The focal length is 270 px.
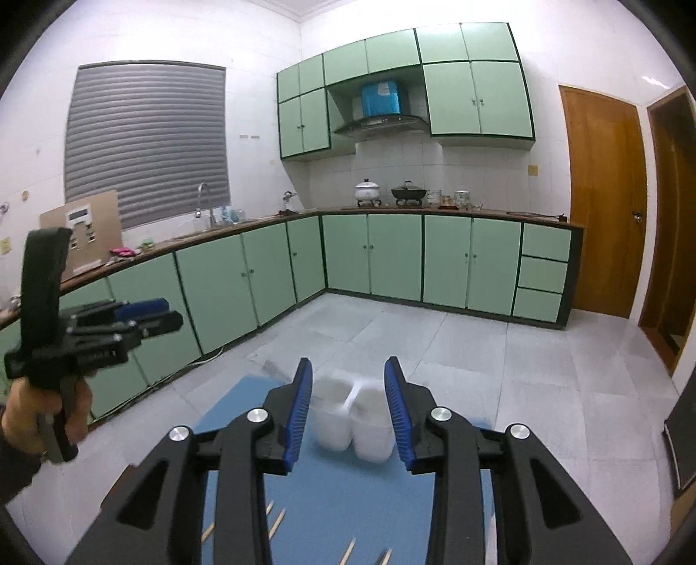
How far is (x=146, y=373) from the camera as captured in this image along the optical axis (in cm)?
117.8

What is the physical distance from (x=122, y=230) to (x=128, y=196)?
0.246 metres

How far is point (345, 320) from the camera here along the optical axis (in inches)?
79.63

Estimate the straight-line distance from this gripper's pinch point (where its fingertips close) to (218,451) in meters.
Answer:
0.080

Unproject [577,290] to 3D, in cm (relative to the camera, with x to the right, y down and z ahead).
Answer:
(207.6, -5.7, 174.9)

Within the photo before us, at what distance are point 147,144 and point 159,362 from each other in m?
1.556

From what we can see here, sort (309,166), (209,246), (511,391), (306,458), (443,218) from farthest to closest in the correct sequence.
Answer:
(309,166) → (443,218) → (209,246) → (511,391) → (306,458)

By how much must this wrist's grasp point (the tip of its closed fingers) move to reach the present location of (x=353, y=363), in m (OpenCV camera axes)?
(0.030, 0.352, 1.379)

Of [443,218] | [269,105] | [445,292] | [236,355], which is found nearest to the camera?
[236,355]

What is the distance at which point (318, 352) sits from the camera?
1.648m

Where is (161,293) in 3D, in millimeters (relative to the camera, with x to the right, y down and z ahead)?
(-1047, -16, 1238)

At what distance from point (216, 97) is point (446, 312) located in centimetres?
273.5

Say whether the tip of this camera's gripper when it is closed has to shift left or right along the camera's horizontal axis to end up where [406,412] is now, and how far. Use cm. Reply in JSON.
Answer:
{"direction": "right", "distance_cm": 1.7}

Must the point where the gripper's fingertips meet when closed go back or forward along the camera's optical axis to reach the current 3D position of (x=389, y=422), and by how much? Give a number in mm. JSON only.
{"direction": "forward", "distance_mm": 220}

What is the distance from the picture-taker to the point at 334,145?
2.180m

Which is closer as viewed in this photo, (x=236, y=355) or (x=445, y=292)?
(x=236, y=355)

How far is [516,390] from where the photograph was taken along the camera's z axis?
1120 millimetres

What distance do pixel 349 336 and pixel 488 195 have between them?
1.678m

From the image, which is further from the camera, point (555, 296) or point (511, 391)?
point (555, 296)

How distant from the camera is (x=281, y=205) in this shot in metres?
2.614

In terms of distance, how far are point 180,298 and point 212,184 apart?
111.9 centimetres

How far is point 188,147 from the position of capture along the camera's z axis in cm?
161.4

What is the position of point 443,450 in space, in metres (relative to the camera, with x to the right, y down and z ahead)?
(0.025, 0.041, 0.059)

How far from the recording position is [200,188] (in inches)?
62.05

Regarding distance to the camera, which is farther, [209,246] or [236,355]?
[236,355]

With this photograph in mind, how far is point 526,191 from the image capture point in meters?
1.772

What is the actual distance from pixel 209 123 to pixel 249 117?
0.456 metres
